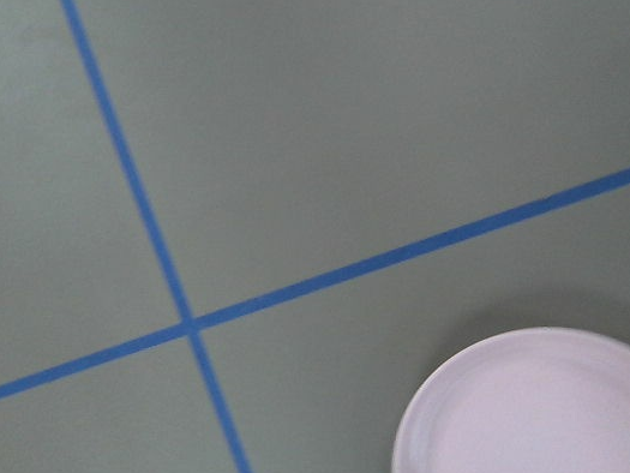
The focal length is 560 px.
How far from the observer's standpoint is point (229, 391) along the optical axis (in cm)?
41.1

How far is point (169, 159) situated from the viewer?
41.7 cm

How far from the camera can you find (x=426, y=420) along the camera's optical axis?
37.9cm

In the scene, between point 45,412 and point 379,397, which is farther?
point 45,412

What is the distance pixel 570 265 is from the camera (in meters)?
0.37

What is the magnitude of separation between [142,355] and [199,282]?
0.07m

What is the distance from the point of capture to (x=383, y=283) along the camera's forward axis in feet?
1.29

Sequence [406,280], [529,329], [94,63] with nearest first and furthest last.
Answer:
1. [529,329]
2. [406,280]
3. [94,63]

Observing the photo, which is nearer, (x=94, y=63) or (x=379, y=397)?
(x=379, y=397)

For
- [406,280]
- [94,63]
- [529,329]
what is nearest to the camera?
[529,329]

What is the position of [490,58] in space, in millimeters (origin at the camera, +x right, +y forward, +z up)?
(119, 379, 121)

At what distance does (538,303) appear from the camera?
0.37 meters

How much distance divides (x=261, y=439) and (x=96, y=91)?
0.29 metres

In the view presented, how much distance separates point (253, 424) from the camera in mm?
408

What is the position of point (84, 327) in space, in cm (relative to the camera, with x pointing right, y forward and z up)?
(-17.7, 43.0, -7.0)

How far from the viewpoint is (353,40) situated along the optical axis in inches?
15.52

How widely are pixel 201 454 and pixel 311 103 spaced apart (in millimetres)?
271

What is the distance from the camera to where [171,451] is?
41.9 centimetres

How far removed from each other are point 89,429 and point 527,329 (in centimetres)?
33.2

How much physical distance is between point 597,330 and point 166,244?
30.8cm

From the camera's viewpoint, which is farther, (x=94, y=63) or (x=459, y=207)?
(x=94, y=63)

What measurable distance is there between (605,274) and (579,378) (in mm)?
71

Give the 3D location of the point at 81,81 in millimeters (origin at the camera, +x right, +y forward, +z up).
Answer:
(-179, 429, 119)
